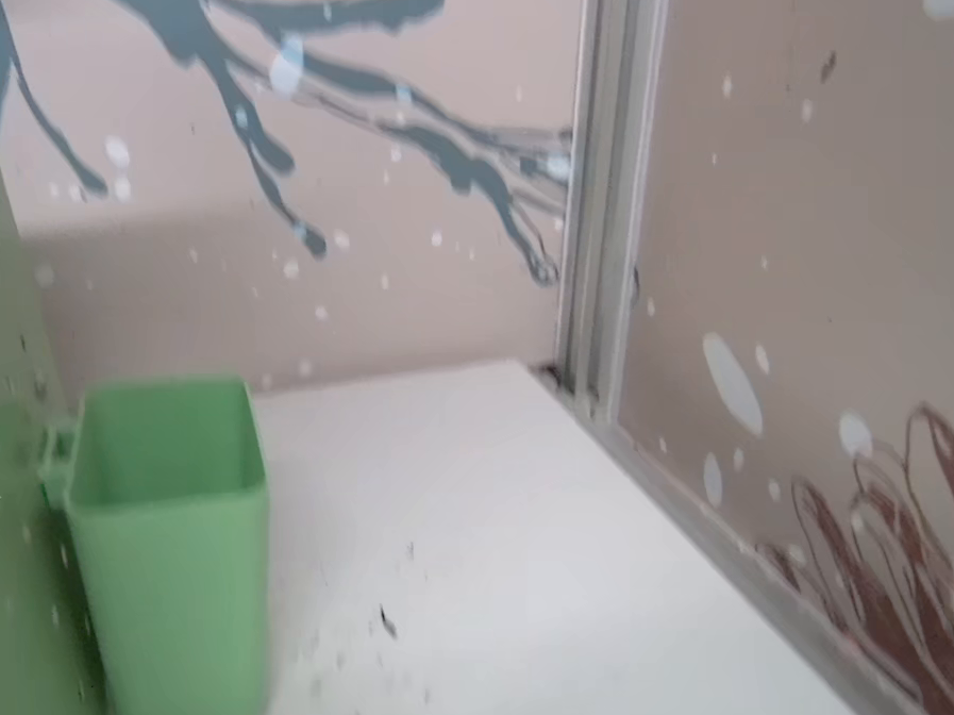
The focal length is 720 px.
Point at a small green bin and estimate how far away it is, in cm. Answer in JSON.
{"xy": [172, 552], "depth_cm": 21.5}
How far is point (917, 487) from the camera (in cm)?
30.4
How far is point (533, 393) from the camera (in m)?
0.500
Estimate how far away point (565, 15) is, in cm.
45.9
